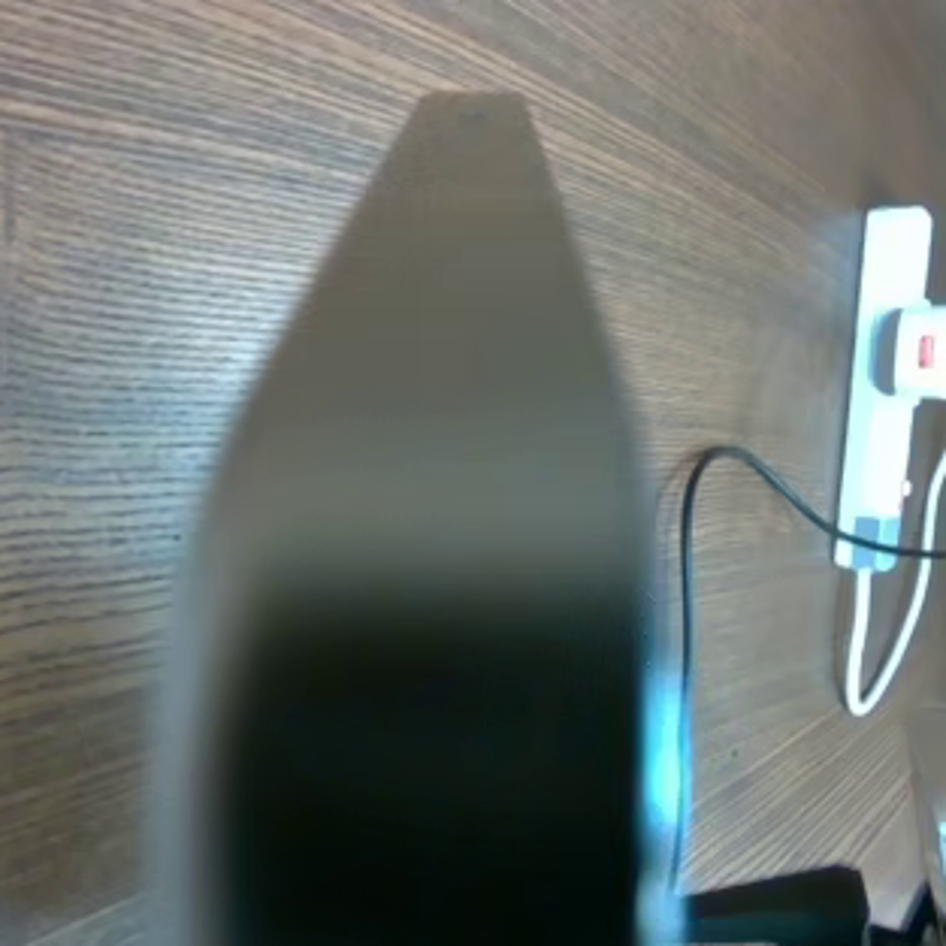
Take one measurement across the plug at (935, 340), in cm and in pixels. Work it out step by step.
True span ≈ 4.8 cm
Opposite edges: (935, 306), (935, 397)
Span in the image = 397 - 306 = 91 px
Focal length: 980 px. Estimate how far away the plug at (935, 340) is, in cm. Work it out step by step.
Distance from the camera = focal length · true span / span in the image = 980 · 4.8 / 91 = 51.7 cm
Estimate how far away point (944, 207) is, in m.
0.674
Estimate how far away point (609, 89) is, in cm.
31.3
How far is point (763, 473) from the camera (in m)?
0.457
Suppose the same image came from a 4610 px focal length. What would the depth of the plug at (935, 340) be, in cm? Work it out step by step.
Distance from the camera = focal length · true span / span in the image = 4610 · 4.8 / 91 = 243.2 cm
